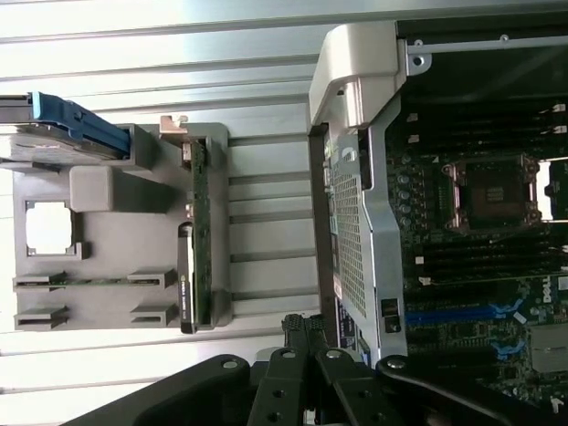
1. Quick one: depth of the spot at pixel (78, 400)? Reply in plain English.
The spot at pixel (78, 400) sits about 37.1 cm away.
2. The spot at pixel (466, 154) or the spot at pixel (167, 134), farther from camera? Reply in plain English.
Farther: the spot at pixel (466, 154)
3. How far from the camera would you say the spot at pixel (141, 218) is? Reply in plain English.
36.5 cm, roughly.
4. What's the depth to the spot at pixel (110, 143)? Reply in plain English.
29.3 cm or so.
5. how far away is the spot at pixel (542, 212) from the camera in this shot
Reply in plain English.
I'd estimate 34.7 cm.
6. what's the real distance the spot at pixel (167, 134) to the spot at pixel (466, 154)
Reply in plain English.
Estimated: 28.0 cm.
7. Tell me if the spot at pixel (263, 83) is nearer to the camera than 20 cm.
no
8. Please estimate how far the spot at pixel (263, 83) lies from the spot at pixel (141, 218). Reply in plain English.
Best guess: 18.7 cm.
